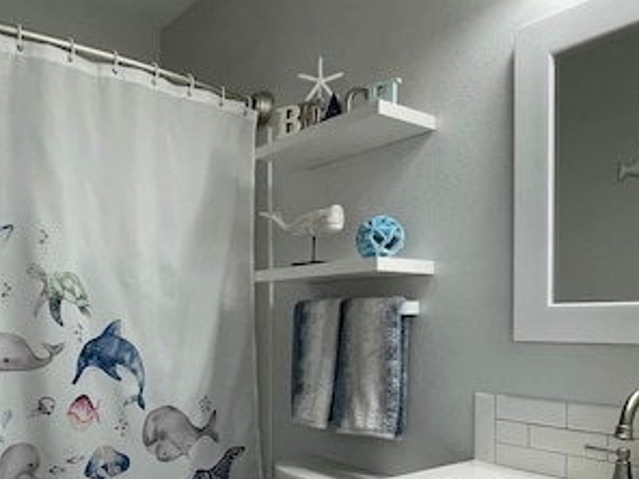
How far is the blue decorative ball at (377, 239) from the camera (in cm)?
143.2
